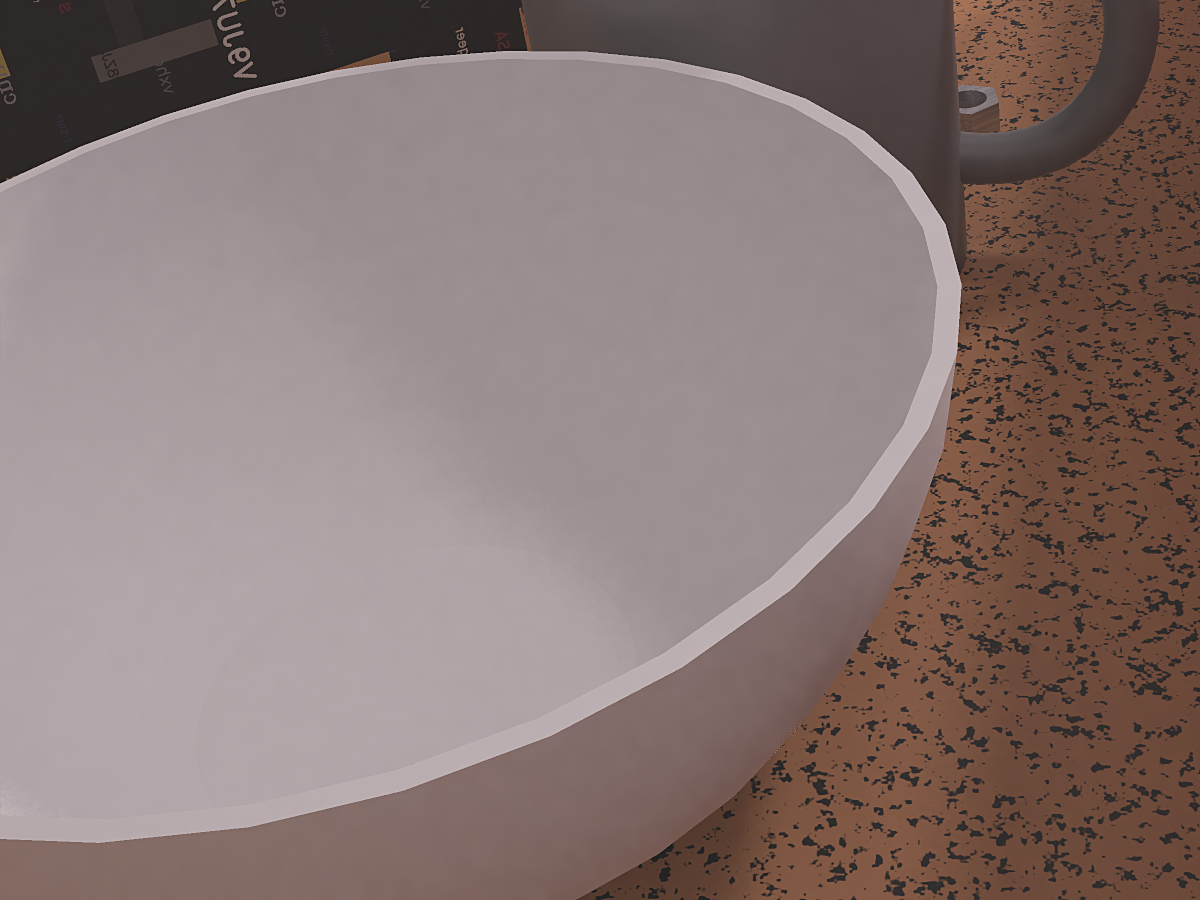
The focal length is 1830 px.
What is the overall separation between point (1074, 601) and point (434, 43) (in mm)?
235

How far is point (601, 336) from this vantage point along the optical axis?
0.317m

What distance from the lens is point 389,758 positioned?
27.6 centimetres

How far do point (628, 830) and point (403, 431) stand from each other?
138 mm

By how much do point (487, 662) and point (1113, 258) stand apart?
154 millimetres

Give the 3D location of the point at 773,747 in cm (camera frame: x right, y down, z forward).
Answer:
(2.1, 3.5, 21.9)

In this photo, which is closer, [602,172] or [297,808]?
[297,808]

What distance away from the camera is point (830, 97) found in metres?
0.316

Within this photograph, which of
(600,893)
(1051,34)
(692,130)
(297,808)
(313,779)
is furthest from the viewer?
(1051,34)

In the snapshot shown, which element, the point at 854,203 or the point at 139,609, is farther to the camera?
the point at 139,609

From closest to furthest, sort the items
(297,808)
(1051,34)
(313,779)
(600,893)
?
(297,808)
(600,893)
(313,779)
(1051,34)

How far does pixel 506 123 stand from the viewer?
1.036 ft

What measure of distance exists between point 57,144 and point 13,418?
0.455ft

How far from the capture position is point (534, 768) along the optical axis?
0.183 m

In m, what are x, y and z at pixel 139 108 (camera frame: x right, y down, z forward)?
(-0.107, -0.080, 0.427)

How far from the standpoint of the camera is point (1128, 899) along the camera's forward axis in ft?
0.781

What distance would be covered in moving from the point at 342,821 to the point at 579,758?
0.080 ft

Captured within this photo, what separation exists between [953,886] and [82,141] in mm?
279

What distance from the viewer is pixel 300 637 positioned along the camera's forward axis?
0.302m

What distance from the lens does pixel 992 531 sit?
0.984ft

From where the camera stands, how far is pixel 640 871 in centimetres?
25.5

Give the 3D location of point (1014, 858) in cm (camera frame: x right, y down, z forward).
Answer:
(5.6, 5.5, 24.6)
